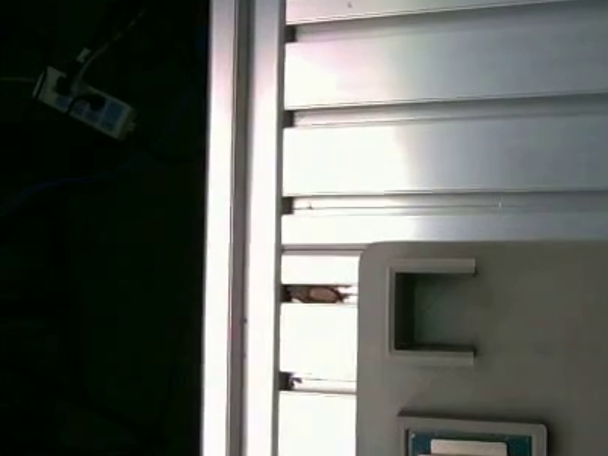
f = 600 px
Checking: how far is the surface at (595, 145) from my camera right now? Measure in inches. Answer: 9.5 inches
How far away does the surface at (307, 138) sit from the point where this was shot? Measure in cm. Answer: 27.3 centimetres
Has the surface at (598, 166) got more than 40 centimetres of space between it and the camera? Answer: no
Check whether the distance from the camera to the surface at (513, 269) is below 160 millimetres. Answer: no
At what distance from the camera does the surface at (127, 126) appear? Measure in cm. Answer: 121.9 centimetres
